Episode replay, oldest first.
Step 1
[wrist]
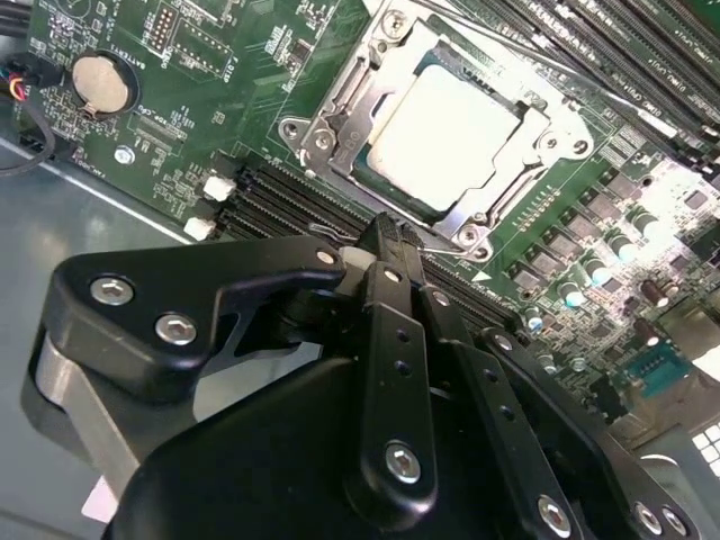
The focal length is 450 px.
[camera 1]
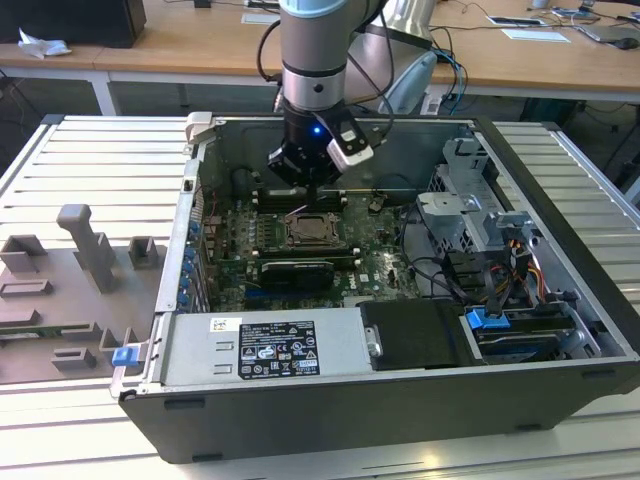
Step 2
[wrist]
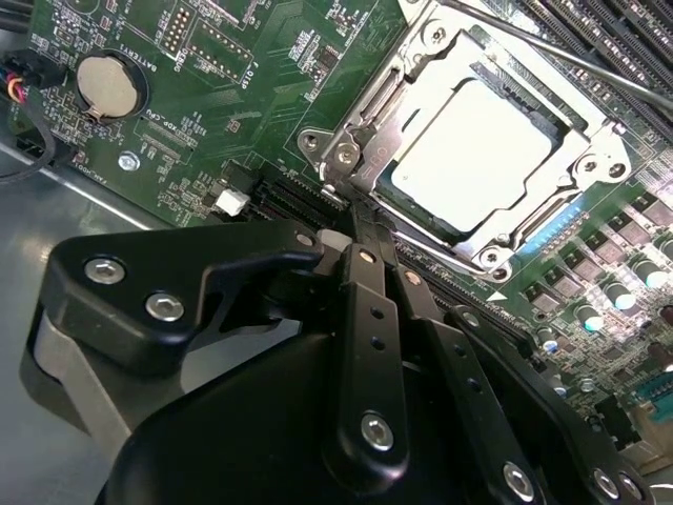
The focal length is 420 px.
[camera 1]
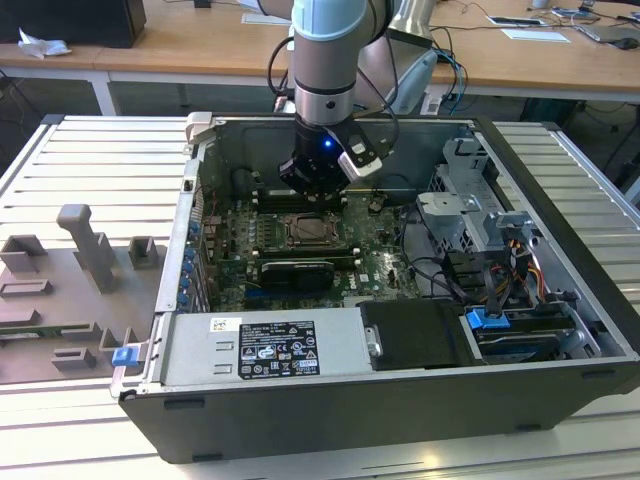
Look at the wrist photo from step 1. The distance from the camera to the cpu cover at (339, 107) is 159 millimetres.
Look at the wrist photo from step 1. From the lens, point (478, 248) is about 190 millimetres away.
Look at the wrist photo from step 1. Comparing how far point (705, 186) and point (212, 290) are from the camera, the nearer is point (212, 290).
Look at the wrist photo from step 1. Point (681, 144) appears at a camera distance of 160 millimetres.
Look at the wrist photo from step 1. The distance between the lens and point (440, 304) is 122 millimetres.
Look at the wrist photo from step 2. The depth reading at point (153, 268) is 76 millimetres.
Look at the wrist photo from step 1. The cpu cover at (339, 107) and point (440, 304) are 82 millimetres apart.
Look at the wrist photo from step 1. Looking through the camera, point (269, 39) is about 154 millimetres away.
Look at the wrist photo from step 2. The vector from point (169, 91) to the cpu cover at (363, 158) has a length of 70 millimetres.
